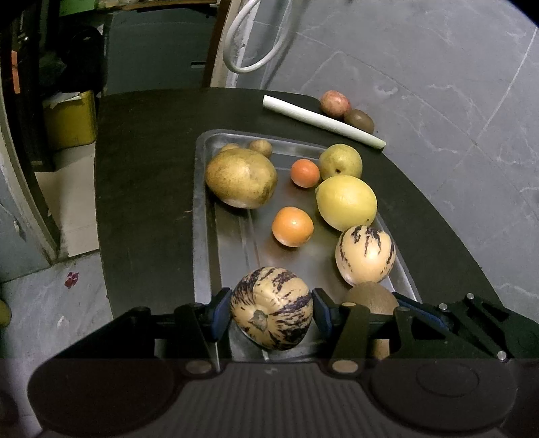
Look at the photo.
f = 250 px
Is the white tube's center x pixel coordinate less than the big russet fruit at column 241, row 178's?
no
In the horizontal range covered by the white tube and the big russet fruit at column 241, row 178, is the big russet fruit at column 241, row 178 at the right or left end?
left
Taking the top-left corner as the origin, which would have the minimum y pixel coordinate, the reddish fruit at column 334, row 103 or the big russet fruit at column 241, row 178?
the reddish fruit
